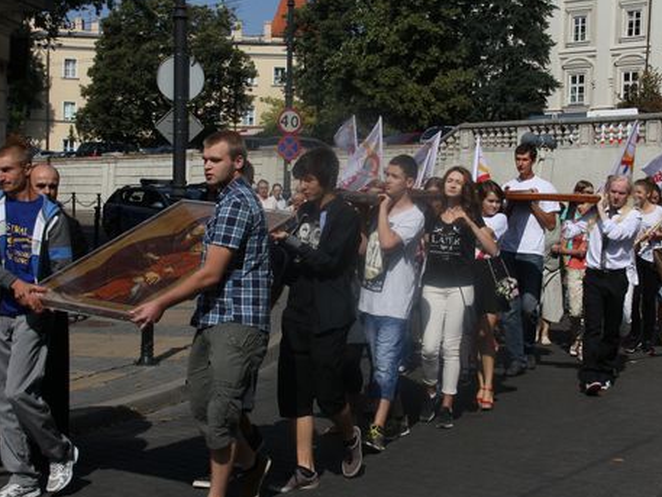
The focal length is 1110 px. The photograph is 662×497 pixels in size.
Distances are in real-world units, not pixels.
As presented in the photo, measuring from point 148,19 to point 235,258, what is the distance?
23.0m

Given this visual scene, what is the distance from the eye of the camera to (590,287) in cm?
948

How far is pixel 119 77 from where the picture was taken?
2723 inches

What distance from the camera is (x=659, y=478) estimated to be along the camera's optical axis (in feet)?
21.3

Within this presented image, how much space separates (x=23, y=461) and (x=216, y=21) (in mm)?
66587

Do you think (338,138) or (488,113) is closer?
(338,138)

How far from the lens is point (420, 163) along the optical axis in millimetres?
11013

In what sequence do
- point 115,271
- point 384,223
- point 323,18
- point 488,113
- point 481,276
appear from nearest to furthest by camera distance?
point 115,271 → point 384,223 → point 481,276 → point 488,113 → point 323,18

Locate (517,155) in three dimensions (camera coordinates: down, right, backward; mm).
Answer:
(-877, 1767, -10466)

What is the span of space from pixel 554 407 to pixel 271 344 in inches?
153

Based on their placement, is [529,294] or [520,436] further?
[529,294]

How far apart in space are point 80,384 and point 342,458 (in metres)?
2.99

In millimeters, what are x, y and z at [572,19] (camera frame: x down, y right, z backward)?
(-16001, 16912, -77339)

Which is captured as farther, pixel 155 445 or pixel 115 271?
pixel 155 445

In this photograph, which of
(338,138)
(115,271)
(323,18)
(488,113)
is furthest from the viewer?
(323,18)

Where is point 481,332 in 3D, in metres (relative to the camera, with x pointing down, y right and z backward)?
(0.66, 1.19, -8.76)

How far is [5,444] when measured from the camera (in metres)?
5.93

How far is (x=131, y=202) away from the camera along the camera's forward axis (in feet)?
100

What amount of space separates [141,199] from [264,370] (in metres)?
20.3

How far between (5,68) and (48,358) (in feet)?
47.0

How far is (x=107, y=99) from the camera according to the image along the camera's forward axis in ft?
230

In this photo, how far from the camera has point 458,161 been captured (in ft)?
132

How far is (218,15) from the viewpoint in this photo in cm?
7120
